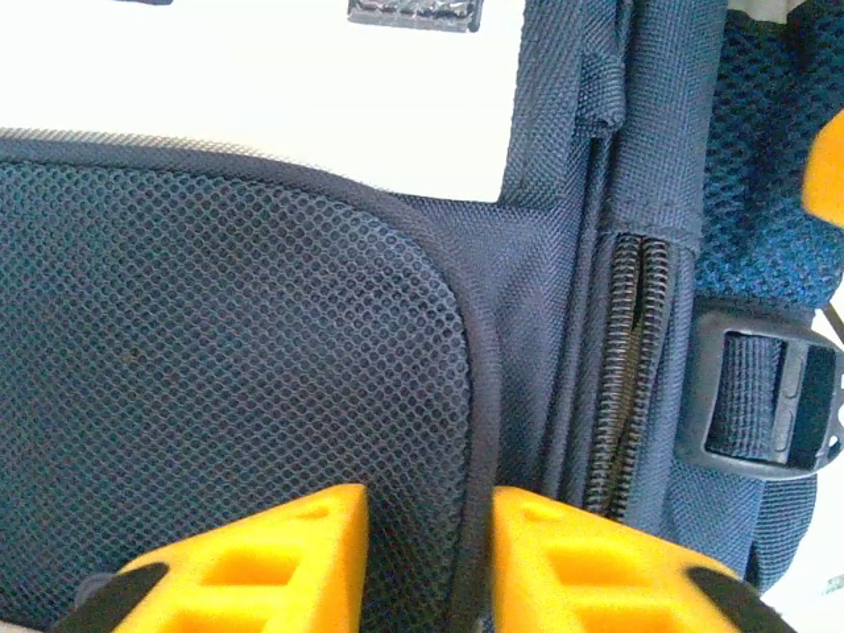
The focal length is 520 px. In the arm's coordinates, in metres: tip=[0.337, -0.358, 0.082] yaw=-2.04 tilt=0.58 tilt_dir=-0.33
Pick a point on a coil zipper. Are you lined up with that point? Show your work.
Coil zipper: at (633, 383)
Going straight down, the gripper lands at: (427, 509)
Offset right in the image: about 0.039 m
Offset up in the image: about 0.022 m
Image right, in the arm's axes = (cos(yaw), sin(yaw)) = (cos(-2.04), sin(-2.04)) = (-0.452, -0.892)
Image up, in the arm's axes = (-sin(yaw), cos(yaw)) = (0.892, -0.452)
Move = offset right * image right + offset up * image up = 0.039 * (-0.452, -0.892) + 0.022 * (0.892, -0.452) = (0.002, -0.045) m
New position = tip + move = (0.337, -0.358) + (0.002, -0.045) = (0.339, -0.403) m
Distance to move = sqrt(0.002^2 + (-0.045)^2) = 0.045 m
Lined up (within 0.02 m)? 0.045 >= 0.02, so no
